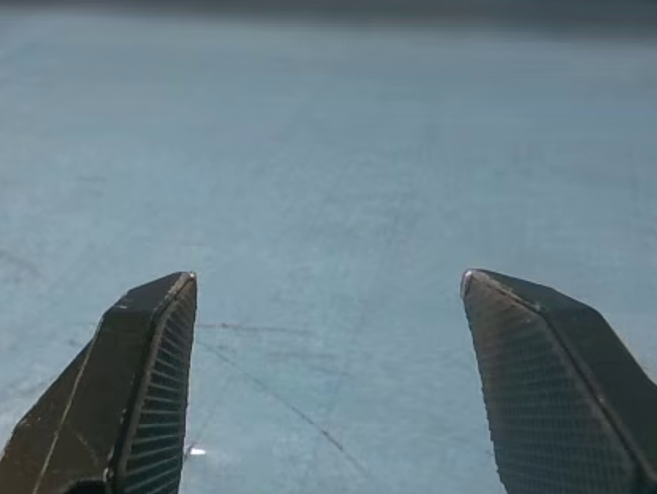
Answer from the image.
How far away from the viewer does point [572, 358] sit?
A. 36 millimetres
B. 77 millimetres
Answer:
B
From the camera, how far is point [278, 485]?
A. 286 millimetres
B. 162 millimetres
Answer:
B
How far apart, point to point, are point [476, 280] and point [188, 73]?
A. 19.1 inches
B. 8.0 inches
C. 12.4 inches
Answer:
C
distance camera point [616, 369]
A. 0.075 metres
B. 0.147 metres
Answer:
A
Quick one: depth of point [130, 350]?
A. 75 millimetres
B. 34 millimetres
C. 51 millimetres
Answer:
A
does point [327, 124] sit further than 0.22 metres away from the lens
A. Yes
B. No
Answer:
A
